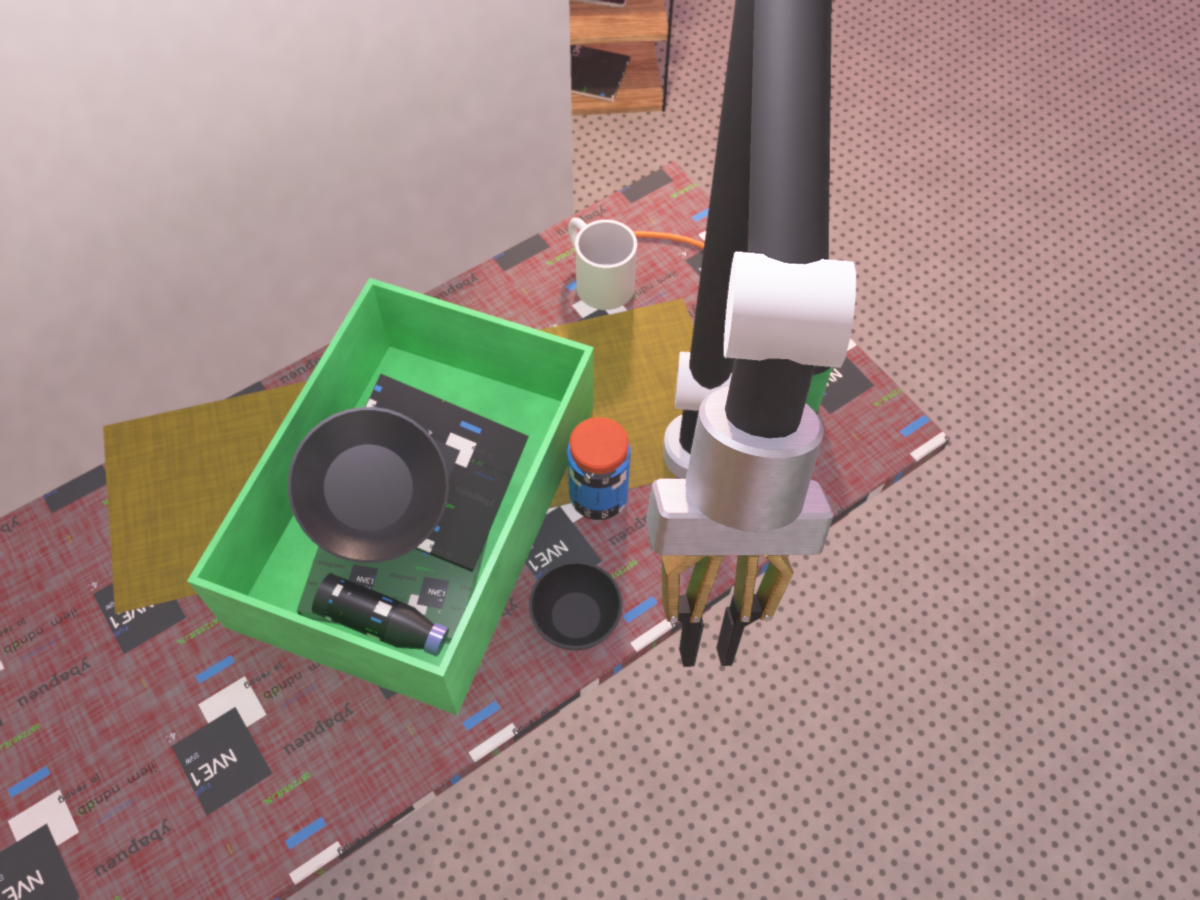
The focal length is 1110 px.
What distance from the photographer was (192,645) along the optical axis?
44.35 inches

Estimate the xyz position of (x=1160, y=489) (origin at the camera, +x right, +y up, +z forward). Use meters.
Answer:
(1.102, -0.078, 2.185)

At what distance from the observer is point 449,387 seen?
50.33 inches

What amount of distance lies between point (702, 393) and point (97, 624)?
0.66m

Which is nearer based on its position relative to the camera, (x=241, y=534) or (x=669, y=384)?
(x=241, y=534)

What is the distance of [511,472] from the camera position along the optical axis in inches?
45.03

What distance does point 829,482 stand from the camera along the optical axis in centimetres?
122.4

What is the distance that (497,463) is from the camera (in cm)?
114.3

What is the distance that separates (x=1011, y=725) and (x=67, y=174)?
5.550ft

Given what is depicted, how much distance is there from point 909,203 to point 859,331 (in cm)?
39.3

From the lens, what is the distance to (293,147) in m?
1.41

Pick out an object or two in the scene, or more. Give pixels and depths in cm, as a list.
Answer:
- bowl [575,605]: 114.6 cm
- plate [368,485]: 110.9 cm

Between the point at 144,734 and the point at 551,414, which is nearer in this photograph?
the point at 144,734

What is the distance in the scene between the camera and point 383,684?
43.10 inches

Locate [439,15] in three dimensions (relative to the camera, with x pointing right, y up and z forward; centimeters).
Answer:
(-20.1, 54.3, 138.9)

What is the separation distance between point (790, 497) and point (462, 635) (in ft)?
1.51

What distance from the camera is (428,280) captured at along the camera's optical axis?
176.8cm

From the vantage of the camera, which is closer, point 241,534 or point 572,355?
point 241,534
